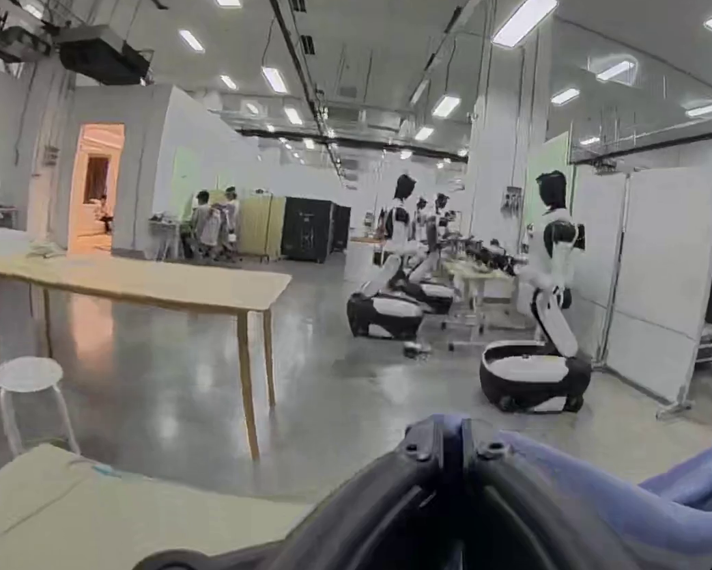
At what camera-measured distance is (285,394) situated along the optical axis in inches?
94.83

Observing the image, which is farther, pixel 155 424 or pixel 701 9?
pixel 701 9

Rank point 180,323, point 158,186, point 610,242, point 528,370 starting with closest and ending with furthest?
point 528,370, point 610,242, point 180,323, point 158,186

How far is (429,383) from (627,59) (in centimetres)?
714.2

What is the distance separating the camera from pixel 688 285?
1.920 m

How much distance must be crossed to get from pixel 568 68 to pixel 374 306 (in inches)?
233.68

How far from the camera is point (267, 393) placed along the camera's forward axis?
241.2cm

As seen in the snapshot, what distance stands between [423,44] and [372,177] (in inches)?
114.58

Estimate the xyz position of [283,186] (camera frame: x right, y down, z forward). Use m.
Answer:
(-1.491, -1.910, 7.581)

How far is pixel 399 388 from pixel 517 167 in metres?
4.132

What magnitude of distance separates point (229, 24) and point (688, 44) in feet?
27.426

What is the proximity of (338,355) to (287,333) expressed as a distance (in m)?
0.708

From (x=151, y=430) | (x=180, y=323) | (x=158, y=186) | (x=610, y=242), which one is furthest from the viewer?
(x=158, y=186)

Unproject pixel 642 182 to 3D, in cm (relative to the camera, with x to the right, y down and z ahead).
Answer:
(222.5, -80.4, 239.0)

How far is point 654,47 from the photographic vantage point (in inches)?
180.06

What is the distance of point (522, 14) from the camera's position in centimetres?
295.1

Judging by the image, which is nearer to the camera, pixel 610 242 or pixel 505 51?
pixel 610 242

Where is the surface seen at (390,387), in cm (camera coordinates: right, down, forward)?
(21.5, 69.8, 260.0)

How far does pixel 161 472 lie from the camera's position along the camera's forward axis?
4.932 feet

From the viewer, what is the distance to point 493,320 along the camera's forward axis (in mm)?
4411

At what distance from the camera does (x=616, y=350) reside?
8.769 feet

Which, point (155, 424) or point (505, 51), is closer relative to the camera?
point (155, 424)

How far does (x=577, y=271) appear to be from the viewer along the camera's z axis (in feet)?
11.029
